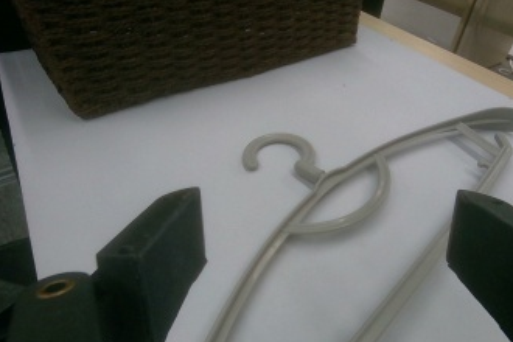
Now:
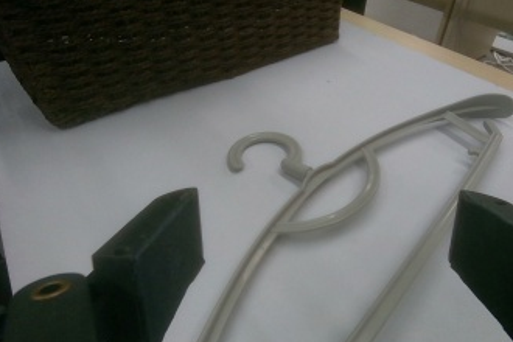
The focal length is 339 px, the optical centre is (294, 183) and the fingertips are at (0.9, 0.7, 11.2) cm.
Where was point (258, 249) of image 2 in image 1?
[270, 248]
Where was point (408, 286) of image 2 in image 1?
[412, 291]
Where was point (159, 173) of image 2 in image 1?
[175, 168]
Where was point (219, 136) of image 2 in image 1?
[235, 134]
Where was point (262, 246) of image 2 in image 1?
[274, 245]
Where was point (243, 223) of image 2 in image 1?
[255, 221]
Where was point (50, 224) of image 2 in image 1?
[71, 213]
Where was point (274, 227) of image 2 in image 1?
[286, 227]
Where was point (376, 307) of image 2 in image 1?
[381, 309]
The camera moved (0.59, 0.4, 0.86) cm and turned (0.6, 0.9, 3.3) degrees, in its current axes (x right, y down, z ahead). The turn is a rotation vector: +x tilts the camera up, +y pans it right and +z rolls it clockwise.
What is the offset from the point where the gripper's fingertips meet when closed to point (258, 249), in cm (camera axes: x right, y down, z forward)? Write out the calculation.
Match in image 1: (270, 248)
Lens distortion: small
Without the rotation = (270, 248) rotated by (-0.6, -0.9, -3.3) degrees = (268, 253)
Parallax in x = 268 - 258 = 10 px
Pixels from centre = 268 - 294 = -26 px
Depth = (focal length * move right - pixels from centre * move ahead) / parallax = (339 * 0.59 - (-26) * 0.86) / 10 = (200.01 - (-22.36)) / 10 = 222.37 / 10 = 22.2 cm
Right of the camera = (x - centre x) * depth / focal length = (258 - 294) * 22.2 / 339 = -2.4 cm
Down from the camera = (y - centre y) * depth / focal length = (249 - 183) * 22.2 / 339 = 4.3 cm
From the fingertips = (right, down, depth) - fingertips = (-2.4, 4.3, 22.2) - (0.9, 0.7, 11.2) = (-3.3, 3.6, 11.0) cm
Would closing now pinch that exact spot? no
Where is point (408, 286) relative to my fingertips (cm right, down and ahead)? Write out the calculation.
Match in image 1: (412, 291)
Lens distortion: small
Without the rotation = (412, 291) rotated by (-0.6, -0.9, -3.3) degrees = (413, 288)
Parallax in x = 413 - 408 = 5 px, too small to triangulate
Depth by eye ≈ 19.8 cm
Right of the camera = (x - centre x) * depth / focal length = (408 - 294) * 19.8 / 339 = 6.7 cm
Down from the camera = (y - centre y) * depth / focal length = (286 - 183) * 19.8 / 339 = 6.0 cm
From the fingertips = (right, down, depth) - fingertips = (6.7, 6.0, 19.8) - (0.9, 0.7, 11.2) = (5.8, 5.3, 8.6) cm
Would closing now pinch that exact spot? no
